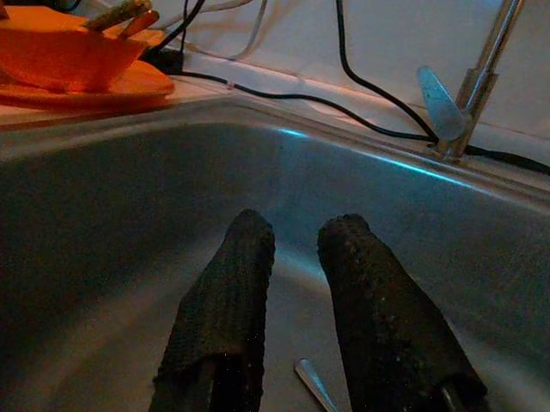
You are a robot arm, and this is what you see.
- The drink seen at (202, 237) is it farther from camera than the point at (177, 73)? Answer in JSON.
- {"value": null}
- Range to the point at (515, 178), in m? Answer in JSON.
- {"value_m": 0.340}
